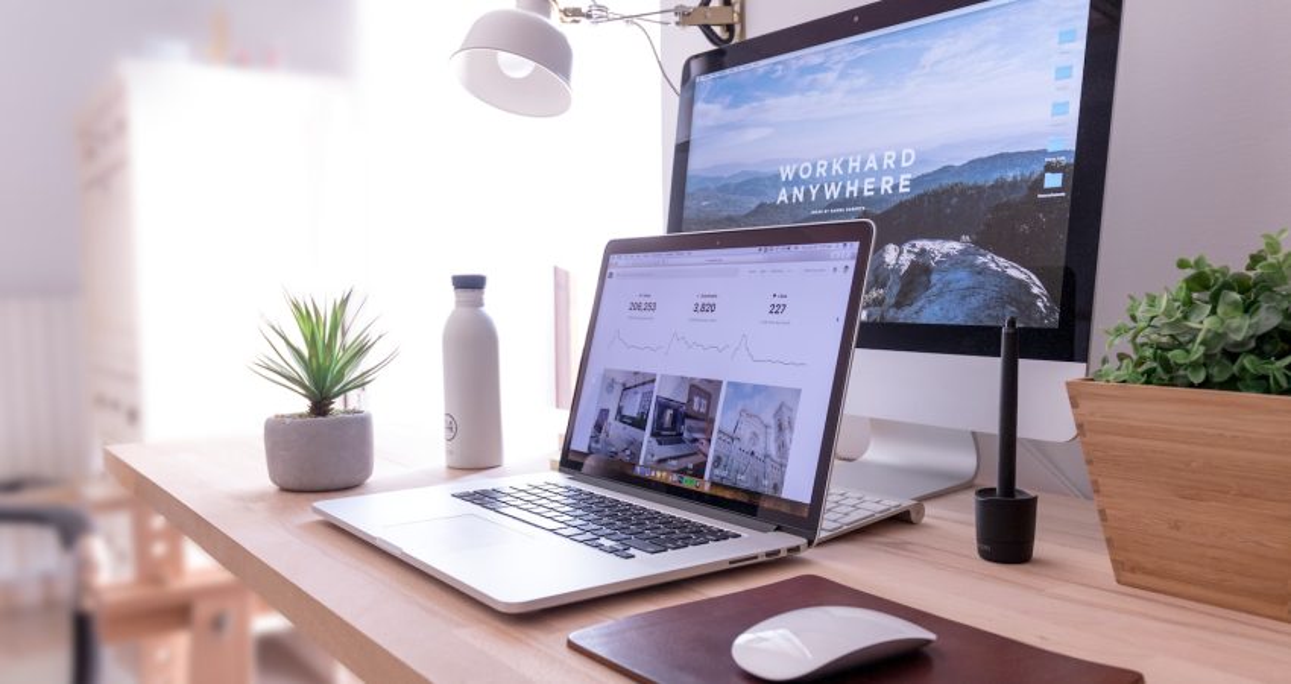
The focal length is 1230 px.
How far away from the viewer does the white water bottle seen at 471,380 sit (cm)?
119.5 centimetres
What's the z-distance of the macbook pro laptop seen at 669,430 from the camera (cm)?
100.8 centimetres
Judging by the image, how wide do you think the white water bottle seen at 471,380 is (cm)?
5.2 centimetres
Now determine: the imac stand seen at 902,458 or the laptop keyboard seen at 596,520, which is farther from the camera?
The imac stand
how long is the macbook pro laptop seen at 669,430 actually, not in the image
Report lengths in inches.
16.4 inches
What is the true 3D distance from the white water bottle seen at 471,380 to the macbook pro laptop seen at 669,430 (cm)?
26.8 centimetres
